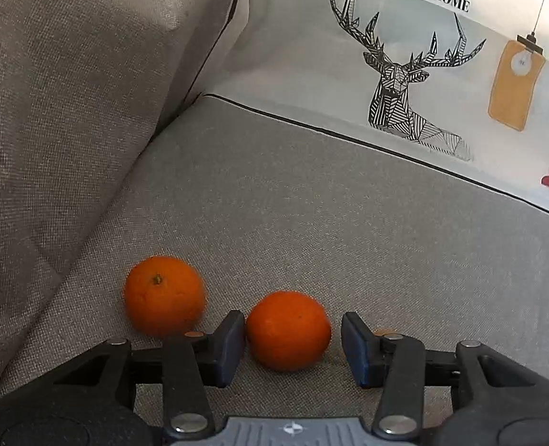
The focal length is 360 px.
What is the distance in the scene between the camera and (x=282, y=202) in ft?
0.76

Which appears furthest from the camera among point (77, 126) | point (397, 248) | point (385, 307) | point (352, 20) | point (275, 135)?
point (352, 20)

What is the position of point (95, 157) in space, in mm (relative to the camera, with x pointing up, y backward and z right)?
(30, -147, -82)

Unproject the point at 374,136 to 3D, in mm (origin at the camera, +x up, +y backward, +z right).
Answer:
(81, -317, 93)

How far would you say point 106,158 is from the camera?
15.8 centimetres

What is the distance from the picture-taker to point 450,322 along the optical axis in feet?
0.63

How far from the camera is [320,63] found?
35.8 centimetres

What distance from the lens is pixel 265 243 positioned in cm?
20.6

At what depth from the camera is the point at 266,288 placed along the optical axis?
186 mm

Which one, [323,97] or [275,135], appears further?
[323,97]

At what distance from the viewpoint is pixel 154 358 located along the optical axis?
91 mm

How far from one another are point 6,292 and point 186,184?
0.13 metres

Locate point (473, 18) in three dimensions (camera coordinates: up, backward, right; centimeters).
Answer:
(23.7, -31.0, 22.2)

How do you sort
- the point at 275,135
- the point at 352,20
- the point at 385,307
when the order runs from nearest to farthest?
the point at 385,307, the point at 275,135, the point at 352,20

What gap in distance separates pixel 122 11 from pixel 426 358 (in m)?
0.18

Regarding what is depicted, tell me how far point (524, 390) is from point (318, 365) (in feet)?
0.37

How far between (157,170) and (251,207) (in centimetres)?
6.5

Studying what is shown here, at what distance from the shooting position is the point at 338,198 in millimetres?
247

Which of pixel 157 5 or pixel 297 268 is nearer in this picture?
pixel 157 5

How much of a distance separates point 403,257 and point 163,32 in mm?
195

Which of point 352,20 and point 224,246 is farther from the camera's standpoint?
point 352,20

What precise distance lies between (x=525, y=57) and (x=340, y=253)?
1.169 feet

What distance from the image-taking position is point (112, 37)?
0.12 m
